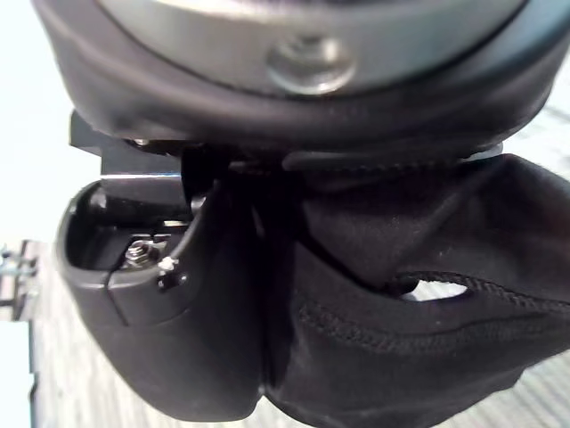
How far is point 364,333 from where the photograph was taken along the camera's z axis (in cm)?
7.7

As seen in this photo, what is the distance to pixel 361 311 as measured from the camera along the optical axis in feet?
0.252

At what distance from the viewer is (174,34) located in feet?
0.134

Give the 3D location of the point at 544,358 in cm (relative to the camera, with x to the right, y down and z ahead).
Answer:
(7.4, 4.1, 7.6)

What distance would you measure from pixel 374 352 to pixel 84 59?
0.095 m

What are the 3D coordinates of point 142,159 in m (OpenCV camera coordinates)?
(-0.033, -0.013, 0.059)

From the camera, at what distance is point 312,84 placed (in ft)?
0.154

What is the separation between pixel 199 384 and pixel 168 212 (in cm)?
4.6

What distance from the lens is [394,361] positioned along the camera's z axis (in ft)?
0.264

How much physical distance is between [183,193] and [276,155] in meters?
0.023

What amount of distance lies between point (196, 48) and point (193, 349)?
0.061 meters

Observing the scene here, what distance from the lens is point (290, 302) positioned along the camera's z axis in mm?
80

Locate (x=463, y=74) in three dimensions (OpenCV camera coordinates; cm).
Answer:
(3.0, -2.5, 4.7)

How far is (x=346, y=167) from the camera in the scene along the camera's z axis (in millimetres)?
69

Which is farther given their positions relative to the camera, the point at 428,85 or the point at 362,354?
the point at 362,354

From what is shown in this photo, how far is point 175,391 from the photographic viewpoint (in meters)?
0.071

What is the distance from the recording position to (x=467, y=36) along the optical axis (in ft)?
0.135

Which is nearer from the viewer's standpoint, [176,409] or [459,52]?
[459,52]

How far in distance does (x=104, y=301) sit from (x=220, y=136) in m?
0.038

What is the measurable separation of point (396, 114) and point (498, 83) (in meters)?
0.019

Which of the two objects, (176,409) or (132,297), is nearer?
(132,297)
